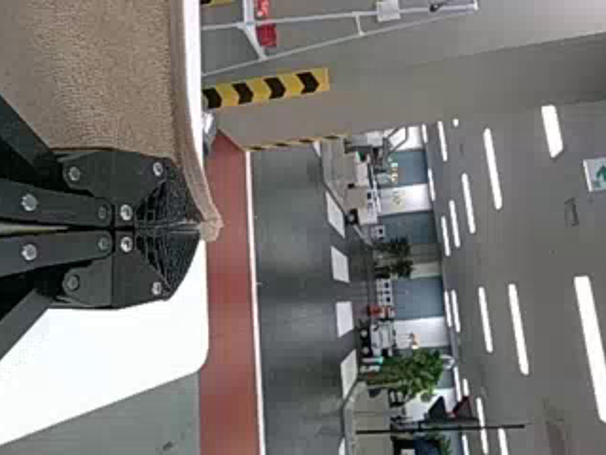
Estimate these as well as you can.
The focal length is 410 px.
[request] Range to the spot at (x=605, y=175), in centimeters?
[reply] 262.6 centimeters, roughly.
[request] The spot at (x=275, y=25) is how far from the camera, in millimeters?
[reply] Roughly 2189 millimeters.
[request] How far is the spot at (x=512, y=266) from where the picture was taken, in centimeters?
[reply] Looks like 572.0 centimeters.
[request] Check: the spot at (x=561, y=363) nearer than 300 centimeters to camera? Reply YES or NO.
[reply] NO.
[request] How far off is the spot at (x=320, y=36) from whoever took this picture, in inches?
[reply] 89.1 inches or so.
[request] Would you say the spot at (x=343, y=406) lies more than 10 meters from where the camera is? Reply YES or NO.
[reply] NO.
